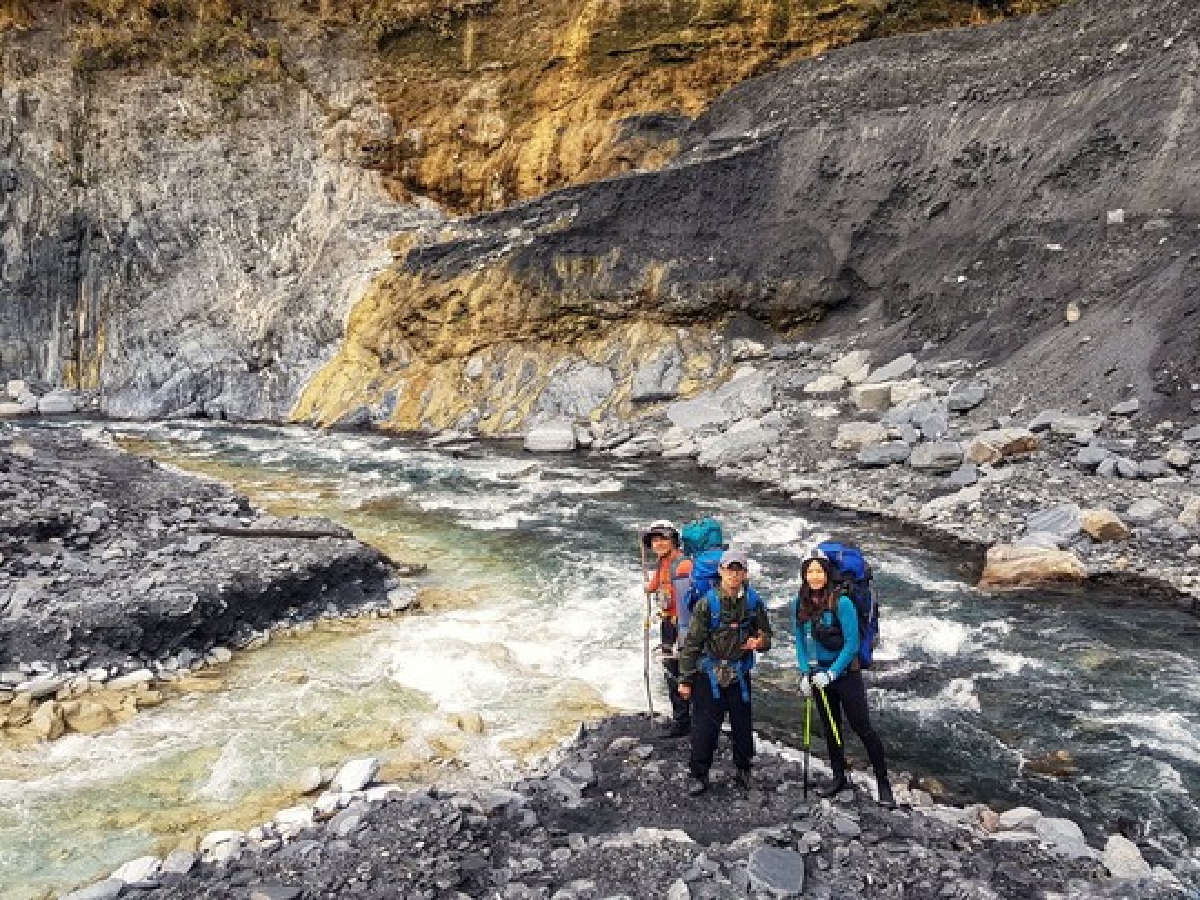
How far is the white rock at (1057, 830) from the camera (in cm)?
678.1
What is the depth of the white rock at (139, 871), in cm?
651.2
